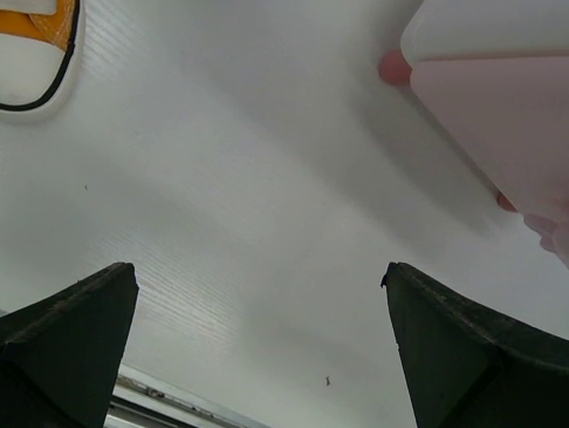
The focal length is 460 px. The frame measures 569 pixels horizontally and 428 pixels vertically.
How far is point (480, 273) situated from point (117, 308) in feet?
1.66

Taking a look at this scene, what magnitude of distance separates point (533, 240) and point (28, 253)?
1.830ft

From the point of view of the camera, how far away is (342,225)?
1.440ft

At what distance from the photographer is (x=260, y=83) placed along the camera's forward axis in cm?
36.7

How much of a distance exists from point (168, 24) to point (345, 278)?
279mm

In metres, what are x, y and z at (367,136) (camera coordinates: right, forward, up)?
(0.076, 0.425, 0.071)

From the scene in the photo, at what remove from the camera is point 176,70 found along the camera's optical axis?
0.34 metres

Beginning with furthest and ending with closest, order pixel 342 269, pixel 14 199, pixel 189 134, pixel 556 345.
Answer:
pixel 342 269 → pixel 189 134 → pixel 14 199 → pixel 556 345

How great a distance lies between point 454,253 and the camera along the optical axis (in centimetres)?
51.8

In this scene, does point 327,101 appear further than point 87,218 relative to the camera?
Yes

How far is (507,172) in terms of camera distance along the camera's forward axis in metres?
0.33

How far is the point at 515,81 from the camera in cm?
24.2

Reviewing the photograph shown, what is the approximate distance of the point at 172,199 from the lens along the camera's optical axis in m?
0.36

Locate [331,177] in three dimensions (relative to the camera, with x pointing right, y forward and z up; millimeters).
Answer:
(43, 420, 33)

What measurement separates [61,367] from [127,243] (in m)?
0.26

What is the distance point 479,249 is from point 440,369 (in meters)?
0.47

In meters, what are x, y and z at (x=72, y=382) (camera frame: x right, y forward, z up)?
(-0.049, 0.104, -0.039)

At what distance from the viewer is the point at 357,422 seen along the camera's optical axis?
1.717 ft

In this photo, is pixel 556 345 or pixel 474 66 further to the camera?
pixel 474 66

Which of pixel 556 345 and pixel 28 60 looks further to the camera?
pixel 28 60

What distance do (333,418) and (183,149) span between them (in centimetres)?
34.0

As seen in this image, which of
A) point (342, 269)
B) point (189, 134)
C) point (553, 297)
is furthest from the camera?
point (553, 297)

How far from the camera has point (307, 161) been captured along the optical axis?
40.4 centimetres
